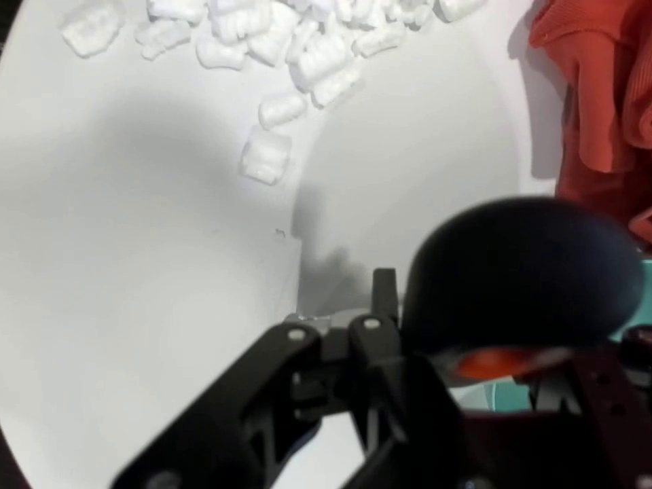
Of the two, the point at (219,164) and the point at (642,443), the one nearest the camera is the point at (642,443).
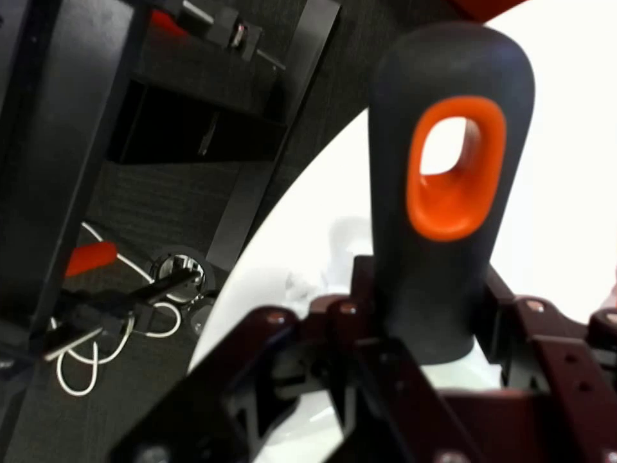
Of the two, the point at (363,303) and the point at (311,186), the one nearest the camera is the point at (363,303).
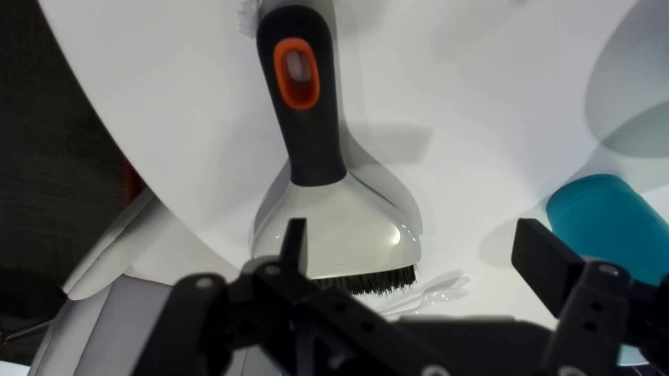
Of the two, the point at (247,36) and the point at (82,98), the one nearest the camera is the point at (247,36).
